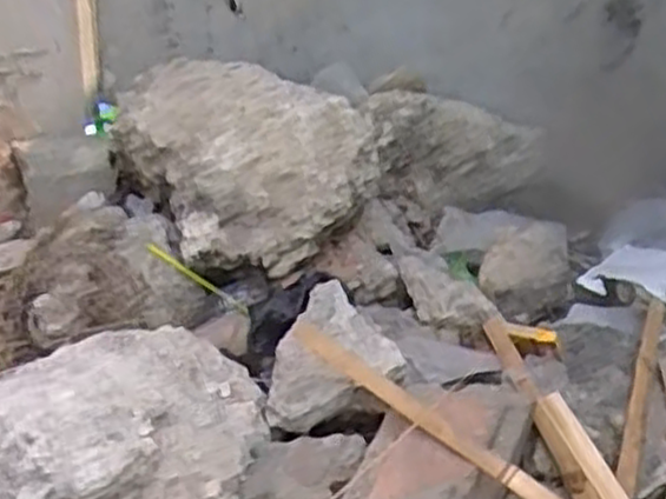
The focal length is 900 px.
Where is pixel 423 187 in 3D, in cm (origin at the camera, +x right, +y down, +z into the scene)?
(15.8, -10.5, 157.5)

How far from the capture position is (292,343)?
108.0 cm

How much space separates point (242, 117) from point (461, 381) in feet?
1.552

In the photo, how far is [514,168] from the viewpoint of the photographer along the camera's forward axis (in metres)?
1.583

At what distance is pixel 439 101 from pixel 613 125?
304 millimetres

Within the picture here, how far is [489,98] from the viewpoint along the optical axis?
5.120ft

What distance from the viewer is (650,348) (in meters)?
1.203

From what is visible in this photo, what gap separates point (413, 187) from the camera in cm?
156.9

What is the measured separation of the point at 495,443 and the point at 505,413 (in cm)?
4.1

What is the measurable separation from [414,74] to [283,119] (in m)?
0.356

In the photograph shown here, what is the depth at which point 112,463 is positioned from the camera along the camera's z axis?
828 millimetres

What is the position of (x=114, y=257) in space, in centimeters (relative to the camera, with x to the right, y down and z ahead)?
(-28.1, 1.2, 118.9)

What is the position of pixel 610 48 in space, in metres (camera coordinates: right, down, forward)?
(0.457, -0.328, 1.506)

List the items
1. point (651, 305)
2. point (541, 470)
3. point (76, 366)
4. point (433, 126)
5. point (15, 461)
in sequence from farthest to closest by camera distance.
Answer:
point (433, 126)
point (651, 305)
point (541, 470)
point (76, 366)
point (15, 461)

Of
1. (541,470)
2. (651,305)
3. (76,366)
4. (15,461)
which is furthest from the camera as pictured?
(651,305)

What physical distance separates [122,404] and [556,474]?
1.693ft

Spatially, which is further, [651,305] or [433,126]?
[433,126]

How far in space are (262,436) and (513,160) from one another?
776 millimetres

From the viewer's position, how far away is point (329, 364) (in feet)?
3.395

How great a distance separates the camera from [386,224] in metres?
1.444

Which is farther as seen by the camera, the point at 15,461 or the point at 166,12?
the point at 166,12

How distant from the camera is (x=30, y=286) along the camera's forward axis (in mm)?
1225

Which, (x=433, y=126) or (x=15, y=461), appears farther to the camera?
(x=433, y=126)
